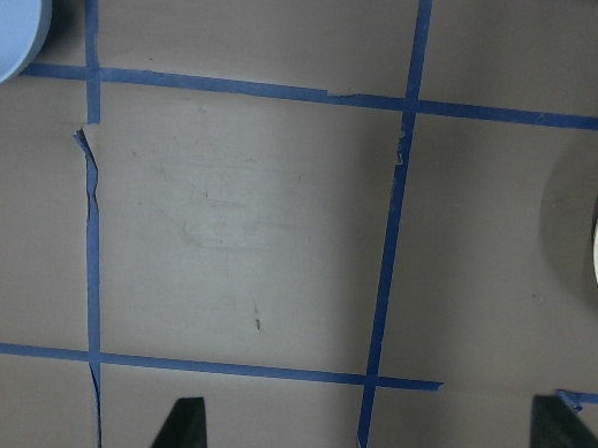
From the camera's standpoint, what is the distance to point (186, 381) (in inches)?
18.65

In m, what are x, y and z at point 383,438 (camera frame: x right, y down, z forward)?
(0.077, 0.195, 0.485)

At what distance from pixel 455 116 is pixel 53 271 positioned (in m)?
0.347

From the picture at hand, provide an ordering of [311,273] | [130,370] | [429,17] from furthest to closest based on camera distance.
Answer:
1. [130,370]
2. [311,273]
3. [429,17]

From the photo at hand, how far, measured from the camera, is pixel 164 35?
1.299ft

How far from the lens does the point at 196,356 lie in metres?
0.467

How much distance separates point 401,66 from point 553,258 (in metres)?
0.202

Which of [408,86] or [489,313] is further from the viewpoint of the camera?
[489,313]

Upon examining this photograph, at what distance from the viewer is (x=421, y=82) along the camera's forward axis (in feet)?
1.308

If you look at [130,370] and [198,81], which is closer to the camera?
[198,81]

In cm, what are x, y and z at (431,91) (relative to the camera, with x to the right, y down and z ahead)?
(10.0, -10.1, 40.0)

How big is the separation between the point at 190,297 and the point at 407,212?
7.59 inches

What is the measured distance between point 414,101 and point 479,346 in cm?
21.7

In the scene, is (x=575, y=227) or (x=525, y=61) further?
(x=575, y=227)

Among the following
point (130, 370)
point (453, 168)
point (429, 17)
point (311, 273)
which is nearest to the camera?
point (429, 17)

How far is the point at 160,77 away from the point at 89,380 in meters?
0.269

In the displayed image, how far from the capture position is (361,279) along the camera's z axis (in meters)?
0.443

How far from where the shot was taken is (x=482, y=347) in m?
0.457

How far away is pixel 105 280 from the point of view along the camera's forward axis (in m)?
0.450

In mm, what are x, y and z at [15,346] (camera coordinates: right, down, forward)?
(-243, 105, 469)

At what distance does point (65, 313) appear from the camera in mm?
459

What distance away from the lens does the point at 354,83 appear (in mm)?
401

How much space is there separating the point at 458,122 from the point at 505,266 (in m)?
0.127
